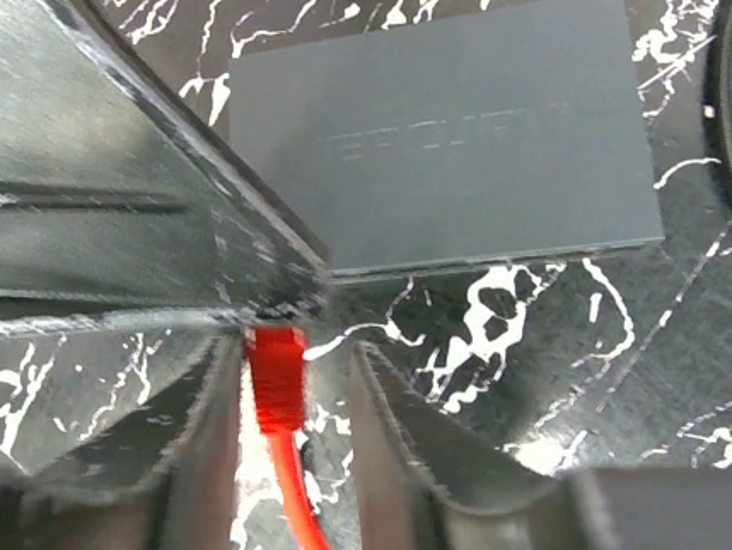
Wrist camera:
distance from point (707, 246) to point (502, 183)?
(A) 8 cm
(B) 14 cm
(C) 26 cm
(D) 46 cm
(A)
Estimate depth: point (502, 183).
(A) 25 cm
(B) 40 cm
(A)
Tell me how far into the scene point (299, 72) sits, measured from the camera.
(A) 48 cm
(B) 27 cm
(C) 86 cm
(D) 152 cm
(B)
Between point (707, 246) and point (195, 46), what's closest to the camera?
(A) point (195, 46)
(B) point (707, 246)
(B)
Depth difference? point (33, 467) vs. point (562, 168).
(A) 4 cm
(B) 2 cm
(A)
